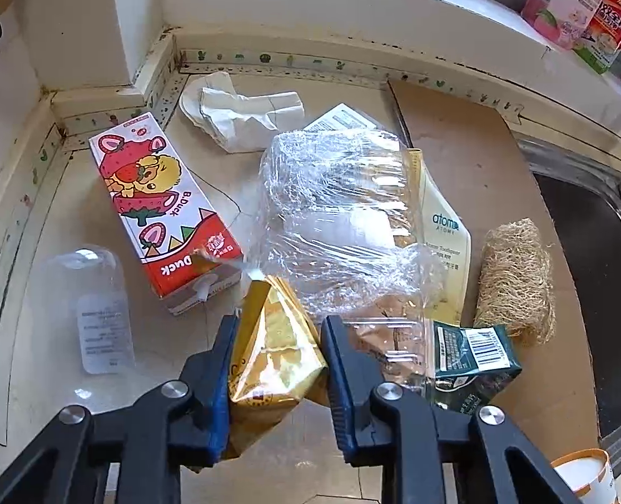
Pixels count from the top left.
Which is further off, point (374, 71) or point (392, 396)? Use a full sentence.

Of point (374, 71) and point (392, 396), the one sitting further away is point (374, 71).

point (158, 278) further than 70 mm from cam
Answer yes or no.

Yes

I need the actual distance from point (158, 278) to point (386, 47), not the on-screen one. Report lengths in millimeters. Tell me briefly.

The 3D distance between point (158, 278) and point (386, 47) comes to 321 mm.

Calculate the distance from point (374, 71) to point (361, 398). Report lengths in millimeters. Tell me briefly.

The estimated distance from point (361, 398) to point (374, 71) is 347 mm.

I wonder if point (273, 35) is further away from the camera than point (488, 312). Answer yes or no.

Yes

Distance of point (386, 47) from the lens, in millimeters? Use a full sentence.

Seen from the camera, point (386, 47) lies at a depth of 314 mm.

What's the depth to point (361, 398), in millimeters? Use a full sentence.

The distance between the camera and point (361, 398) comes out to 79 mm.

